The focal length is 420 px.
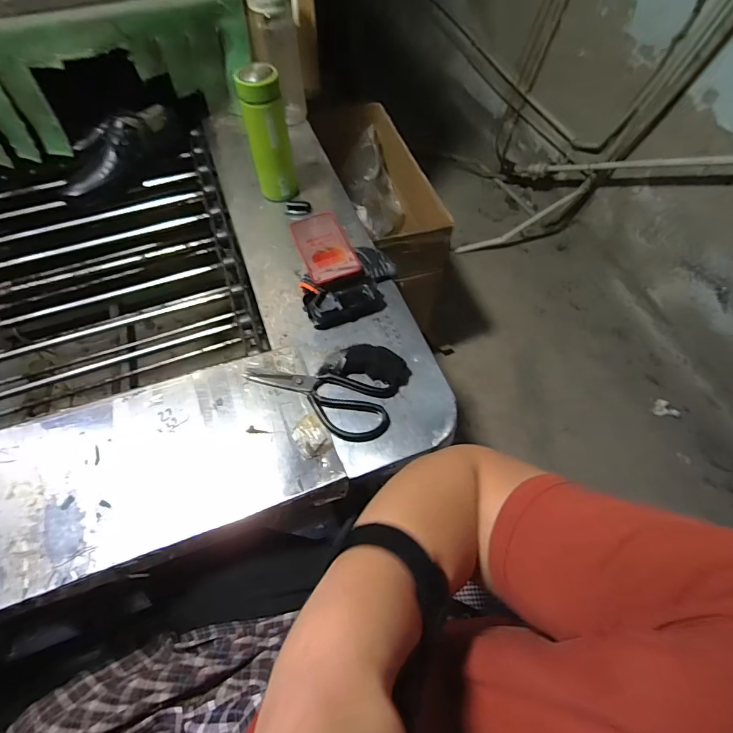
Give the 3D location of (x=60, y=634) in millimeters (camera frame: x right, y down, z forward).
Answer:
(-638, 557, 880)

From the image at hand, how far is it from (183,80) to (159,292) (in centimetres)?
68.2

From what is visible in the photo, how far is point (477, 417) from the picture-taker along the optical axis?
1.255 metres

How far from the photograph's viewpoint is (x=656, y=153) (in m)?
1.136

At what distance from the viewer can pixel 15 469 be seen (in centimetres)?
49.2

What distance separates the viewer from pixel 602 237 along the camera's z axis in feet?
4.708

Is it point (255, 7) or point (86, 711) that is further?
point (255, 7)

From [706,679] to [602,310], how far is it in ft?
4.880

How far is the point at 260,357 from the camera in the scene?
1.922ft

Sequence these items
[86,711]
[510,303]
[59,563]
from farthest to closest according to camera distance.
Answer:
1. [510,303]
2. [86,711]
3. [59,563]

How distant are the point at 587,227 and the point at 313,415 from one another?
136.8 centimetres

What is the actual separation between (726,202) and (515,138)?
834 mm

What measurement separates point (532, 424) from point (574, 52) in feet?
3.727

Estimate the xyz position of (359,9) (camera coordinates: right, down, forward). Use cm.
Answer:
(-3.2, -160.4, 190.0)

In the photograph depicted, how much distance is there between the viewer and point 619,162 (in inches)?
49.03

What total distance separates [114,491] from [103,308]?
1.033m

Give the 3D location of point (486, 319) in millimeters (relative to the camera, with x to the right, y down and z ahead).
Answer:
(426, -164, 1495)

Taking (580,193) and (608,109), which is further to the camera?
(580,193)

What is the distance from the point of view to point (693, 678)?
182mm

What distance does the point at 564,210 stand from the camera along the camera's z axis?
4.980 feet

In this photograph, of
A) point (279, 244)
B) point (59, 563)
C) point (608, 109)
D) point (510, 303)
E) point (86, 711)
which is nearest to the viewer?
point (59, 563)

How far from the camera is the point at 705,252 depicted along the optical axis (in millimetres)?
1138
